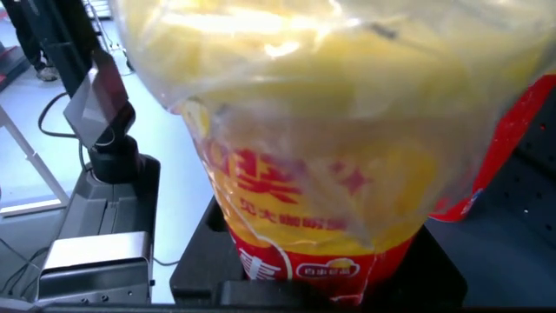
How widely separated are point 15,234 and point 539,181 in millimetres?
1690

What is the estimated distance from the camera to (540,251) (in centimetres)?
26.7

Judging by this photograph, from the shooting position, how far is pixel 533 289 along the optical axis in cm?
26.0

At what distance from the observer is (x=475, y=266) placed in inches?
10.73

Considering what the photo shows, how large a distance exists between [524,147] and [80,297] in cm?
55.9

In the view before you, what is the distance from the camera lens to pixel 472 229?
0.307 metres

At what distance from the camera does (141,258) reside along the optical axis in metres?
0.405

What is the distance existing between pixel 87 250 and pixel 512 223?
1.729ft

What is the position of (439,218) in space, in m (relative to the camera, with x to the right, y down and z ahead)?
(0.179, 0.071, 0.312)

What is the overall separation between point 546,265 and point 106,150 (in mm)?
567

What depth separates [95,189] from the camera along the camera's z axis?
476 mm

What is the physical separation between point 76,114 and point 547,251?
1.910ft

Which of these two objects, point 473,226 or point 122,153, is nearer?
point 473,226

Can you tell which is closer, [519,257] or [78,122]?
[519,257]

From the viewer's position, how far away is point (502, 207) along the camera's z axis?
296 mm

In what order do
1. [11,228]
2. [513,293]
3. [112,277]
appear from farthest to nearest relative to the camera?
[11,228] > [112,277] > [513,293]

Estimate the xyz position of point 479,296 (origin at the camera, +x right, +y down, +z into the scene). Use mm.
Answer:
(180, 127, 250)

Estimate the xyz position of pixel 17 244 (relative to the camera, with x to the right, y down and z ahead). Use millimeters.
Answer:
(-1082, 374, 1167)

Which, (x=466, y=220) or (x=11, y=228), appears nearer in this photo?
(x=466, y=220)

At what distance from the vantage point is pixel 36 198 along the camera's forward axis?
128.9 cm

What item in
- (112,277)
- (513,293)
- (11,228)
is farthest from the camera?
(11,228)

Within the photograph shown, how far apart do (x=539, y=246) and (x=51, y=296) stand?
563 mm

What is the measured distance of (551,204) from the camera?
0.863 feet
